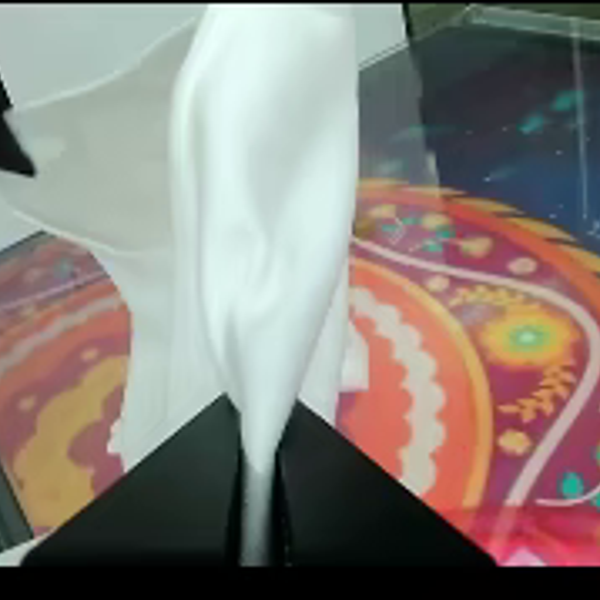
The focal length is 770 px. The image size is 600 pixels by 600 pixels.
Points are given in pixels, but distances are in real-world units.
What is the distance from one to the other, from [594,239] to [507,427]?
0.859 feet

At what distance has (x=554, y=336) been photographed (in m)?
0.640

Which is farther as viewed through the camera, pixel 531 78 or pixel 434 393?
pixel 531 78

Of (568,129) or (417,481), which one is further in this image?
(568,129)

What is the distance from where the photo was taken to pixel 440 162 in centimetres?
95.3

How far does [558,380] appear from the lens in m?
0.597

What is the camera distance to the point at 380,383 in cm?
64.1

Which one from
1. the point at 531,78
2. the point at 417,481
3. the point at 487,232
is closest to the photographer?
the point at 417,481

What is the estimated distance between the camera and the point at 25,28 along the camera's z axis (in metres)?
1.007

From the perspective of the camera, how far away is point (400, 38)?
137.2 centimetres

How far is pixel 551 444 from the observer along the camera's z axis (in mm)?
546

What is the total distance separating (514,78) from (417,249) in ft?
1.472

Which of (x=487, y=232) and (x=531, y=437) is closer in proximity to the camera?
(x=531, y=437)

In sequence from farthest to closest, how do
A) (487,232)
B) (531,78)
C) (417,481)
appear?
(531,78), (487,232), (417,481)

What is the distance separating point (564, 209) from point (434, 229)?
13.0 cm

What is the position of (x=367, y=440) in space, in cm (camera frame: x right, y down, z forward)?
(5.1, 10.8, 59.0)

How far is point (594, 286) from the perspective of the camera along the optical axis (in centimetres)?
68.5

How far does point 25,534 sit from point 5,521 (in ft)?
0.094

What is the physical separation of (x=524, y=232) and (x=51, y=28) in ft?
2.211

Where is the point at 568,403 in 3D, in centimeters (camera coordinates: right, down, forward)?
(19.6, 7.7, 57.5)

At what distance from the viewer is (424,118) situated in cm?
107.5

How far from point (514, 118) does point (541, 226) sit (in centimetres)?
27.4

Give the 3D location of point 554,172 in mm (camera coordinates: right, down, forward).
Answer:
(278, -139, 866)
